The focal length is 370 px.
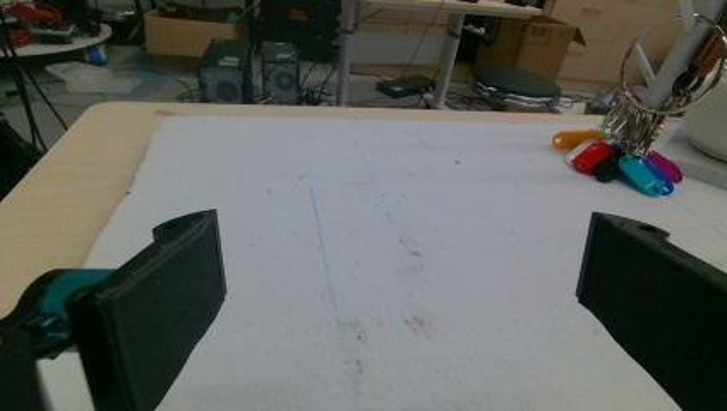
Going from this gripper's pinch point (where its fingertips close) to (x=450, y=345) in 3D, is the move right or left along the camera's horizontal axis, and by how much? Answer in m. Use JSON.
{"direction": "right", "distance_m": 0.036}

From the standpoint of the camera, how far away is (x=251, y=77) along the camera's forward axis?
1507 millimetres

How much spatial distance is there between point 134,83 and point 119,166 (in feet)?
6.984

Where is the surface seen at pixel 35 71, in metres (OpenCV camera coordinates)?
(-1.725, -0.706, 1.940)

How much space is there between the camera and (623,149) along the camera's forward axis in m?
0.376

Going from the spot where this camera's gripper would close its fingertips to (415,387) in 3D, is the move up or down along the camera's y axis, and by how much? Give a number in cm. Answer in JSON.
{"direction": "down", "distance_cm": 7.9}

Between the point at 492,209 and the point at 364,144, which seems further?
the point at 364,144

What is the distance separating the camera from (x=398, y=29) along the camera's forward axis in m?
2.096

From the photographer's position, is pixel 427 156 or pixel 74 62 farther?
pixel 74 62

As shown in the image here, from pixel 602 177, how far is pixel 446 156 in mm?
153

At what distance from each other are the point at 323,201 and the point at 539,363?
17.6cm

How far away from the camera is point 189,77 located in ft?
7.243

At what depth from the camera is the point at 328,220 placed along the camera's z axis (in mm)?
267

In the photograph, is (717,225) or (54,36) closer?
(717,225)

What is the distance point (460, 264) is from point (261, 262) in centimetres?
12.8

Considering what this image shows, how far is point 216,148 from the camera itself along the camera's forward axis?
0.331m

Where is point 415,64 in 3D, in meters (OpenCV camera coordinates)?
(0.313, -0.852, 2.239)

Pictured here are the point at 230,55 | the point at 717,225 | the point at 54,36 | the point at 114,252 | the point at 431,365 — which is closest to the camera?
the point at 431,365

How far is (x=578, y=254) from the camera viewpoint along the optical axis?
26.9cm

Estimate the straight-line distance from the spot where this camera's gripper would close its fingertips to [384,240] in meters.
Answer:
0.145

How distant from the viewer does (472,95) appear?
243.2cm

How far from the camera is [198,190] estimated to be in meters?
0.278

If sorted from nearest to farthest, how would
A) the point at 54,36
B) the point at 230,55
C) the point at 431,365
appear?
1. the point at 431,365
2. the point at 230,55
3. the point at 54,36

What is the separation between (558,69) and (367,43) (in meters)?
1.096

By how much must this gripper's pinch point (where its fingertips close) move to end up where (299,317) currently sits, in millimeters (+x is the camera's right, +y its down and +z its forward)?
(-44, 53, 86)

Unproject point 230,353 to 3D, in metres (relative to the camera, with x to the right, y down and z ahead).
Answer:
(-0.064, 0.072, 0.179)

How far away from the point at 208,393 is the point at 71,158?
280 mm
